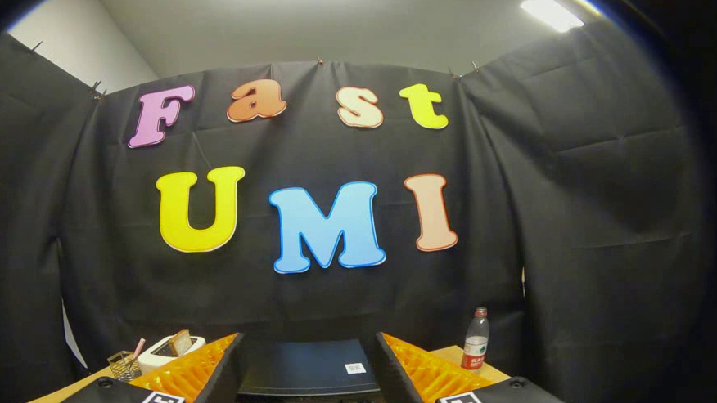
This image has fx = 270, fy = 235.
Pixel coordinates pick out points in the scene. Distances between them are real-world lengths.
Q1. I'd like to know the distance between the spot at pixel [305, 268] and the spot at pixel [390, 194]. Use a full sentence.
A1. Measured in 3D, the distance from the spot at pixel [305, 268] to the spot at pixel [390, 194] is 405 mm.

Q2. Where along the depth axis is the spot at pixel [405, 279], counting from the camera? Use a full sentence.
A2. The range from the camera to the spot at pixel [405, 279] is 838 mm.

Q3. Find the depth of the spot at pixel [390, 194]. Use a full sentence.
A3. From the lens, the spot at pixel [390, 194] is about 929 mm away.

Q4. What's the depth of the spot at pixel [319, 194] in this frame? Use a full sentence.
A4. The spot at pixel [319, 194] is at a depth of 875 mm.

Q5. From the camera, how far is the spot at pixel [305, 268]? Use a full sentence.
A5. Measured from the camera, the spot at pixel [305, 268] is 777 mm away.

